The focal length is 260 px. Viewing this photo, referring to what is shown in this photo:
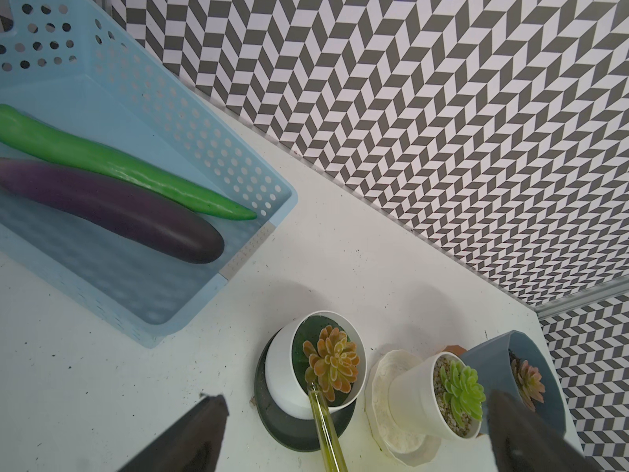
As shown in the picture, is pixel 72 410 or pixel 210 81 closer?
pixel 72 410

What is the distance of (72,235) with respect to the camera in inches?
10.89

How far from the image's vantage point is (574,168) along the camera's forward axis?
1.559 feet

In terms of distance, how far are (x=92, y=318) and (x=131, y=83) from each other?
268 mm

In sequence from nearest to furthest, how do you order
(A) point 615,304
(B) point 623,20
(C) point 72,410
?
(C) point 72,410
(B) point 623,20
(A) point 615,304

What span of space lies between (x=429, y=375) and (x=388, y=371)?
78 mm

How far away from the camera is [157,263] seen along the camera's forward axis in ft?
0.985

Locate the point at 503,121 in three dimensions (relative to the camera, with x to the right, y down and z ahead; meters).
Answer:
(0.321, -0.181, 0.434)

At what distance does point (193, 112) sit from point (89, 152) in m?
0.114

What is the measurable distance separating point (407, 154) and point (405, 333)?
1.012 ft

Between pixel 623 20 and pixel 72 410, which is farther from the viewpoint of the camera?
pixel 623 20

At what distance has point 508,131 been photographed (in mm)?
444

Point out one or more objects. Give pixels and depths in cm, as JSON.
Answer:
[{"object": "orange succulent", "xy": [332, 367], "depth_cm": 25.5}, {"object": "white pot", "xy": [278, 367], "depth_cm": 25.4}]

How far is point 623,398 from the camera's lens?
1.991 ft

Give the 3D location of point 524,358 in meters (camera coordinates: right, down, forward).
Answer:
(0.343, 0.188, 0.398)

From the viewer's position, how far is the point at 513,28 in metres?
0.353

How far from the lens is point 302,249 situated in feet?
1.370

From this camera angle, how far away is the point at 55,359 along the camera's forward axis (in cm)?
22.7
